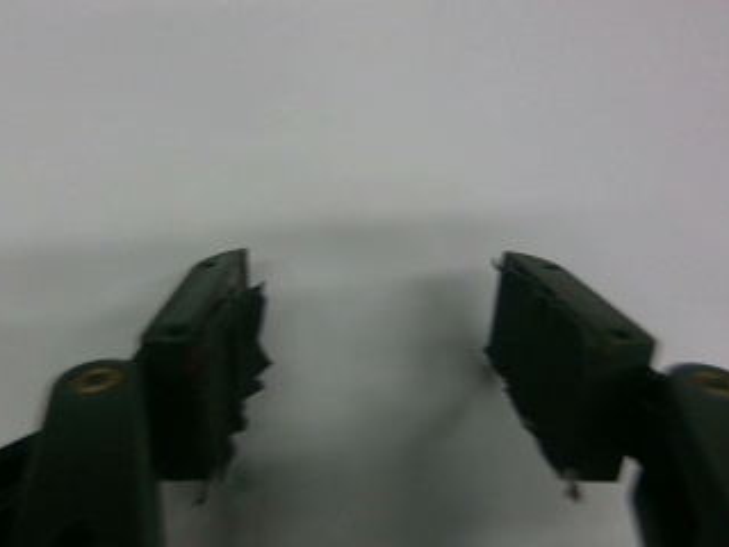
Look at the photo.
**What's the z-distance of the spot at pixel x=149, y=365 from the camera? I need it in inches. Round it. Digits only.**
3

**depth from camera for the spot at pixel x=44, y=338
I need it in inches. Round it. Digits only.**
5

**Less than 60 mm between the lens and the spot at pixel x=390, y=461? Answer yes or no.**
no

